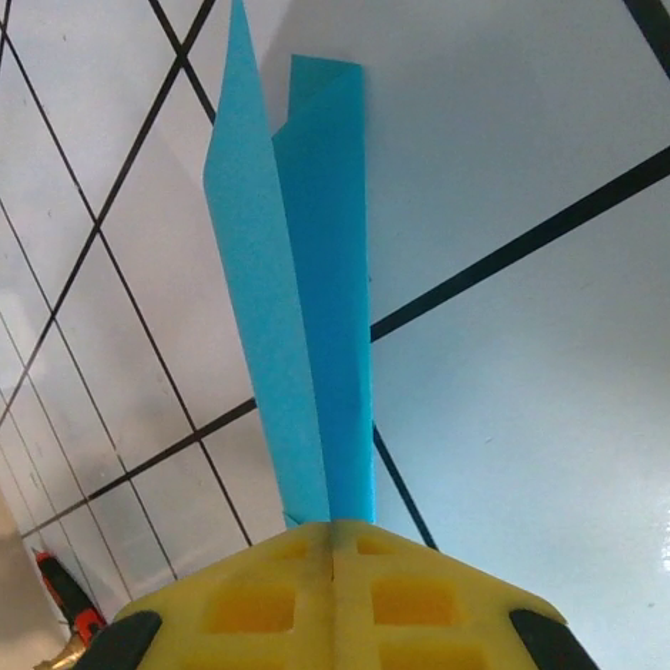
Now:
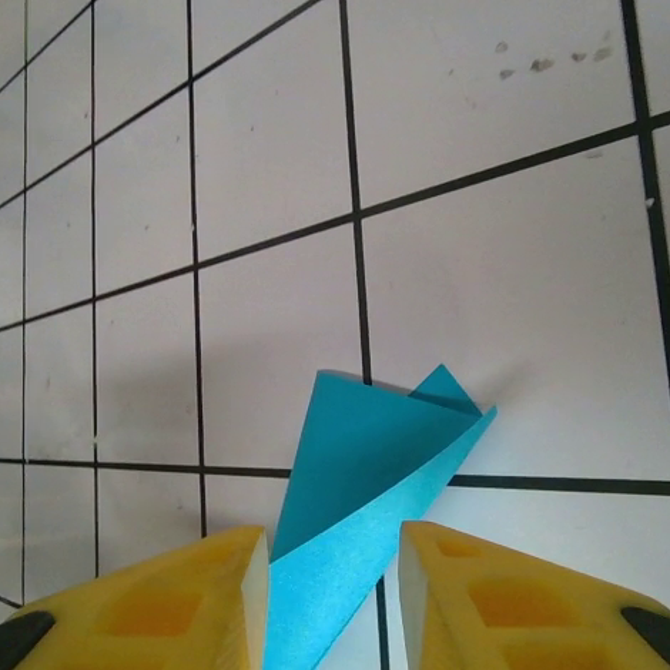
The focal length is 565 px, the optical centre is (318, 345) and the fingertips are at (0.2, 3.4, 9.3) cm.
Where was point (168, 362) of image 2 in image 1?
[120, 337]
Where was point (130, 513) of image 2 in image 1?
[171, 505]
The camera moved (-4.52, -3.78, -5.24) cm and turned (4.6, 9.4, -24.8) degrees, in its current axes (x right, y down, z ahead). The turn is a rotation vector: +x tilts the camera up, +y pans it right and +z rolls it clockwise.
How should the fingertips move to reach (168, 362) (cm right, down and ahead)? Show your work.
Match in image 1: (120, 337)
Lens distortion: small
With the camera's turn undone = (120, 337) rotated by (-4.6, -9.4, 24.8) degrees = (26, 273)
Shift in x = 26 - 168 = -142 px
Pixels from centre = 26 - 318 = -292 px
Depth = (focal length * move right - pixels from centre * move ahead) / shift = (565 * (-4.52) - (-292) * (-5.24)) / (-142) = (-2553.8 - 1530.08) / (-142) = -4083.88 / (-142) = 28.8 cm
Right of the camera = (x - centre x) * depth / focal length = (168 - 318) * 28.8 / 565 = -7.6 cm
Down from the camera = (y - centre y) * depth / focal length = (362 - 345) * 28.8 / 565 = 0.9 cm
From the fingertips = (right, down, depth) - fingertips = (-7.6, 0.9, 28.8) - (0.2, 3.4, 9.3) = (-7.8, -2.5, 19.5) cm
Between the fingers? no
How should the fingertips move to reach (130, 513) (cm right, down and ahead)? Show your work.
Match in image 1: (171, 505)
Lens distortion: small
With the camera's turn undone = (171, 505) rotated by (-4.6, -9.4, 24.8) degrees = (-6, 461)
Shift in x = -6 - 130 = -136 px
Pixels from centre = -6 - 318 = -324 px
Depth = (focal length * move right - pixels from centre * move ahead) / shift = (565 * (-4.52) - (-324) * (-5.24)) / (-136) = (-2553.8 - 1697.76) / (-136) = -4251.56 / (-136) = 31.3 cm
Right of the camera ≈ -10.5 cm
Down from the camera ≈ 9.4 cm
From the fingertips = (right, down, depth) - fingertips = (-10.5, 9.4, 31.3) - (0.2, 3.4, 9.3) = (-10.7, 6.0, 22.0) cm
Between the fingers? no
